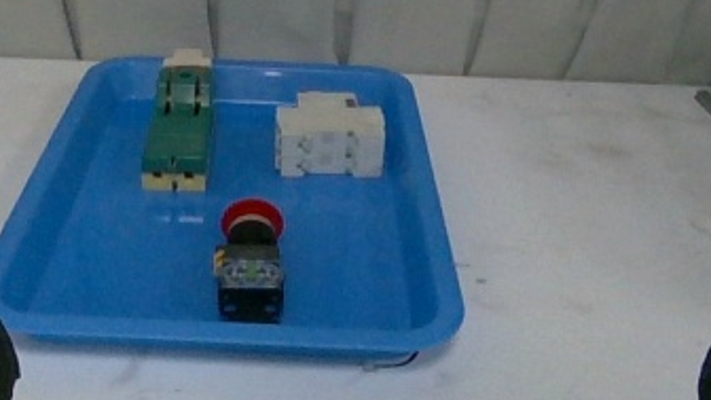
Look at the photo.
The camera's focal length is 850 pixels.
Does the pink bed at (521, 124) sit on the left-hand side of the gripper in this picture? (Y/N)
I can't see the pink bed here.
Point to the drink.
I don't see the drink anywhere in the frame.
